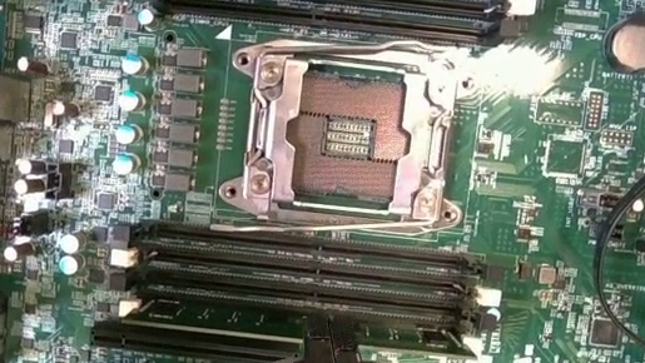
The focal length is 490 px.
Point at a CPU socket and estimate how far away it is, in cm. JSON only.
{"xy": [350, 125], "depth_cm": 20.6}
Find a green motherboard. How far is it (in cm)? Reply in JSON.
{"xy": [559, 129], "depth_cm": 20.5}
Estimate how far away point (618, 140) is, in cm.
20.4
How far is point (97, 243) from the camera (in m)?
0.214
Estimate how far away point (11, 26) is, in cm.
20.9
